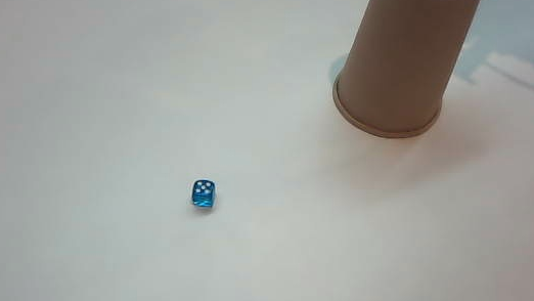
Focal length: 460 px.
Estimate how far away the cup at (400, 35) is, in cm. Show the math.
Real size ≈ 5.7 cm
Endpoints: (361, 21), (457, 56)
Size in the image = √((457 − 361)² + (56 − 21)²) = 102 px
Depth = focal length × real size / size in the image = 460 × 5.7 / 102 = 25.7 cm
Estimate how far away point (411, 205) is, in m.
0.271
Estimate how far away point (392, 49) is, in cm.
25.4
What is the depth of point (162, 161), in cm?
28.0
